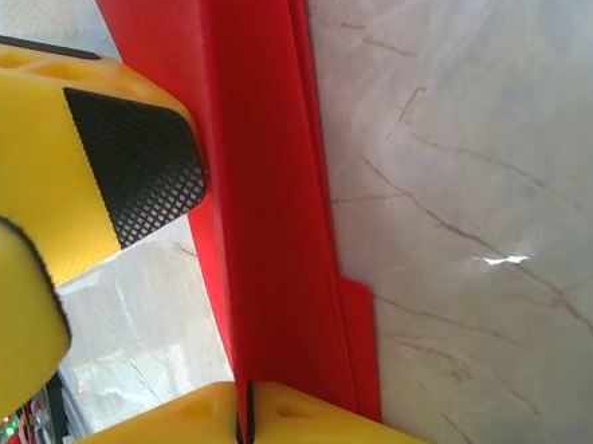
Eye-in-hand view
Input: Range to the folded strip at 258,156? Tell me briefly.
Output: Approximately 77 millimetres.
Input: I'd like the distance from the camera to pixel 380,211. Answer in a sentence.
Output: It's roughly 70 millimetres from the lens.
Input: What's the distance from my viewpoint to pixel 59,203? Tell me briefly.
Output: Depth: 87 millimetres.
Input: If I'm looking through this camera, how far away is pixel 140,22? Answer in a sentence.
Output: Its depth is about 97 millimetres.
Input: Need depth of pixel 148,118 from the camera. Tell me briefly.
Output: 79 millimetres.
